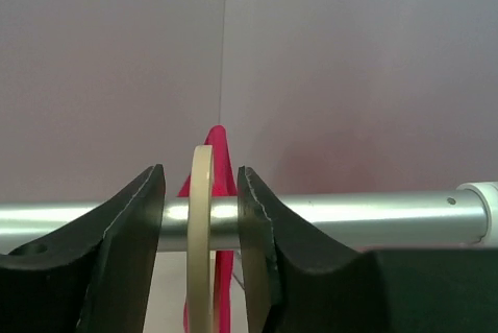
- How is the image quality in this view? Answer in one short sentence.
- The image is a little soft and grainy, but the main shapes are clear.
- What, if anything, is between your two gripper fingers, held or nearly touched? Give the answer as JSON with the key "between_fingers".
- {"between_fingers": "thin cream-coloured upright strip"}
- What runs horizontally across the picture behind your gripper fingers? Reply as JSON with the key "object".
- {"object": "shiny silver metal bar"}
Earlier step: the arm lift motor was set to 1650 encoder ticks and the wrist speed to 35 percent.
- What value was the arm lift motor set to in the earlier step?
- 1650 encoder ticks
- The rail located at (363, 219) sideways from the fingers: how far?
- 60 millimetres to the right
